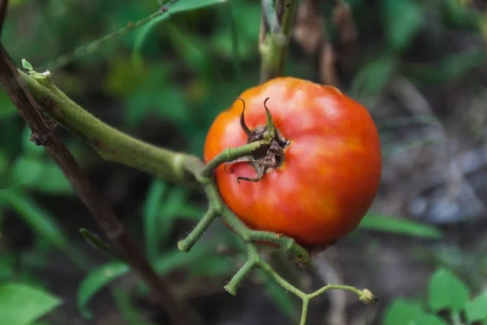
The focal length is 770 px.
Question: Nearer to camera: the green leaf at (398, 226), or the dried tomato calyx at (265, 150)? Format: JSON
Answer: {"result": "dried tomato calyx"}

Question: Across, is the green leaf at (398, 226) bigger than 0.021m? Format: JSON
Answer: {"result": false}

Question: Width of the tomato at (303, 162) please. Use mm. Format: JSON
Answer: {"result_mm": 66}

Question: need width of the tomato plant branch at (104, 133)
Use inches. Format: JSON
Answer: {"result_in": 0.4}

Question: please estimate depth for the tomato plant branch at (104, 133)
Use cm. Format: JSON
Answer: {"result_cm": 31.1}

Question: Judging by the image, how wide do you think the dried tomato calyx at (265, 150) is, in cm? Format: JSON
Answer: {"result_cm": 3.1}

